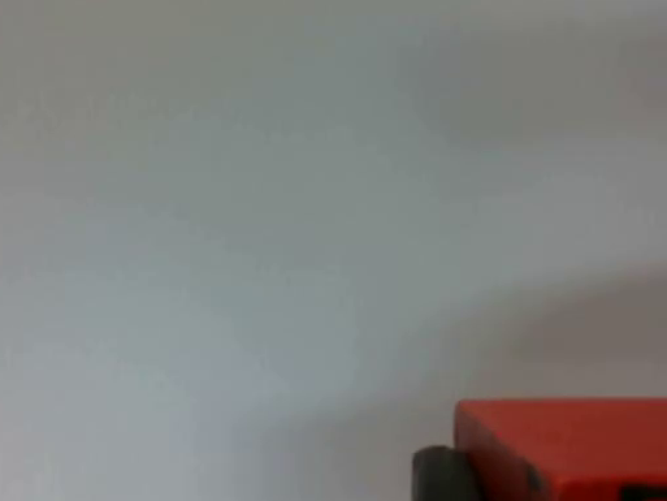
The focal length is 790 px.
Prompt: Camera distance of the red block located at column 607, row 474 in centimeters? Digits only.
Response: 7.6

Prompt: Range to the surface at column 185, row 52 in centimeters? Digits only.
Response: 15.9

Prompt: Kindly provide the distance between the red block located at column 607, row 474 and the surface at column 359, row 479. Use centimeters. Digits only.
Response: 9.0

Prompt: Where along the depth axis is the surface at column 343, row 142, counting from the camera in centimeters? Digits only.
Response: 16.0

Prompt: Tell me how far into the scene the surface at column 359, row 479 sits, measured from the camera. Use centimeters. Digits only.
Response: 16.0

